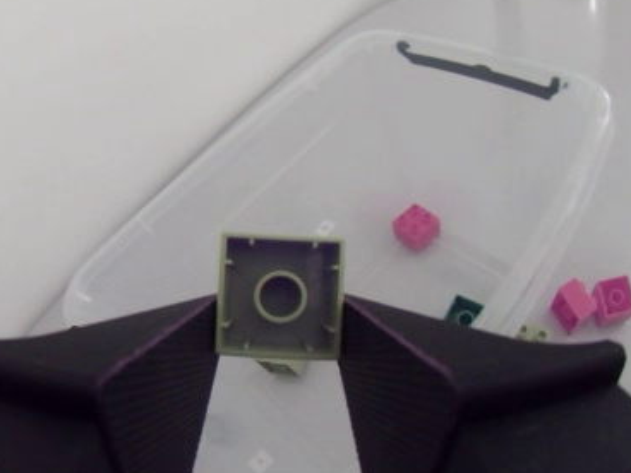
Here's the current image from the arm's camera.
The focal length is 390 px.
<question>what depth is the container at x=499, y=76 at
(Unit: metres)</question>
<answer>Around 0.210 m.</answer>
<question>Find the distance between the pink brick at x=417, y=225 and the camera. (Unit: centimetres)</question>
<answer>33.7 cm.</answer>
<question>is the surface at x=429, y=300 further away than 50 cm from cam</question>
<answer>No.</answer>
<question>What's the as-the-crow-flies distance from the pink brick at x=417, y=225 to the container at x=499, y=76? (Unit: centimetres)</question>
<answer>About 15.7 cm, straight-line.</answer>
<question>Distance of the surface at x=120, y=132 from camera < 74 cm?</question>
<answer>Yes.</answer>
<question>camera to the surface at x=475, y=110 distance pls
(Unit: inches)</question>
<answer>It's 9.7 in away.</answer>
